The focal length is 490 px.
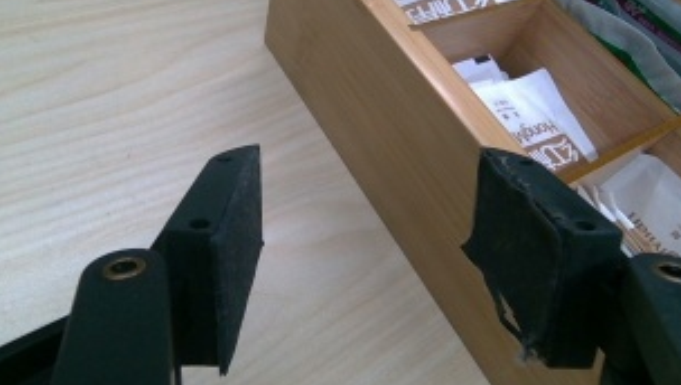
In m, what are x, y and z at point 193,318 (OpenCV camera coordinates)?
(-0.023, 0.019, 0.076)

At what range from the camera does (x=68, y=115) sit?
0.666 feet

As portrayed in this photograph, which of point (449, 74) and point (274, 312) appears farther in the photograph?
point (274, 312)

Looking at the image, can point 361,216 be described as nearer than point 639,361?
No

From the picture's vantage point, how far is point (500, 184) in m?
0.093

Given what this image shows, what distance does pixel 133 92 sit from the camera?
0.216 m

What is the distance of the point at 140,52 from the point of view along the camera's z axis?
229mm

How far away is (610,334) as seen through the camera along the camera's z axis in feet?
0.246

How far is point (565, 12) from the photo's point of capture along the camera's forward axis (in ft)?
0.626

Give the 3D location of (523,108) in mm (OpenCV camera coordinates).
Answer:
(73, -34, 194)

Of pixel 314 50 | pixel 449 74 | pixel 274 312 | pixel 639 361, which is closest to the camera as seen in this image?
pixel 639 361

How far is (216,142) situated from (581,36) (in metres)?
0.156

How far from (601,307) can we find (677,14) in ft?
0.566

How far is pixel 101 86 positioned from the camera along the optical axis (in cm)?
21.4

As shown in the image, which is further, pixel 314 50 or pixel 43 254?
pixel 314 50

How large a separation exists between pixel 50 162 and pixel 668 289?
0.668ft

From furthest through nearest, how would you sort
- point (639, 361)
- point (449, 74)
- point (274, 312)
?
point (274, 312) → point (449, 74) → point (639, 361)

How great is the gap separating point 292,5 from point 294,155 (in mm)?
67

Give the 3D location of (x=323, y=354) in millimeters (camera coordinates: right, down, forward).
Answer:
(-6, 57, 176)

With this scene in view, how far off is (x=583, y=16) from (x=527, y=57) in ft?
0.089

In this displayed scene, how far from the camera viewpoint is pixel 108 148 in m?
0.199

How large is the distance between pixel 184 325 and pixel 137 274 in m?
0.013

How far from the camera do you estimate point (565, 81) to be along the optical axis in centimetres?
19.9
